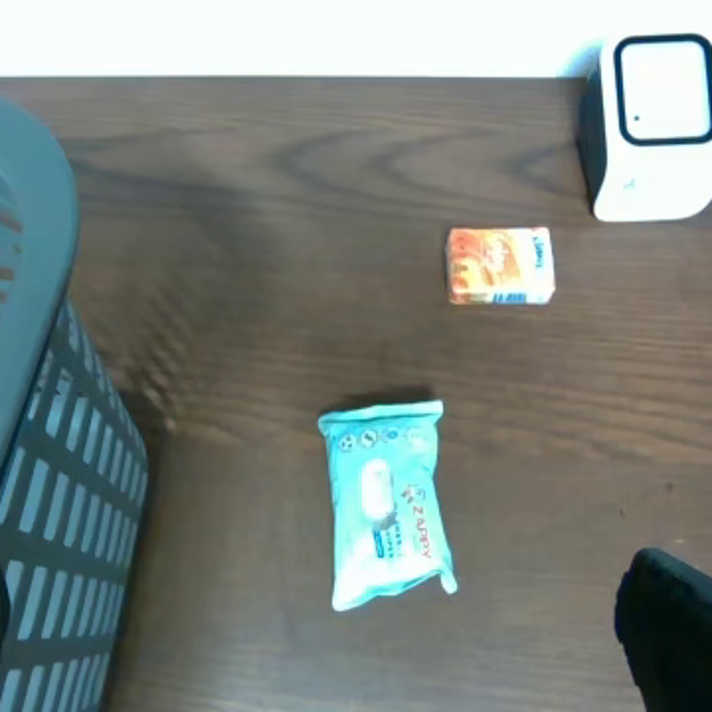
> How far must I push the gripper forward so the fingertips line up with the orange box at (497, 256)? Round it.
15 in
> How far should the end effector advance along its axis to be level with the wipes pack? Round it.
9 in
> The wipes pack, relative to the gripper: left side or right side?
Right
> How far should you strafe to line up with the orange box? Round it.
6 in to the right
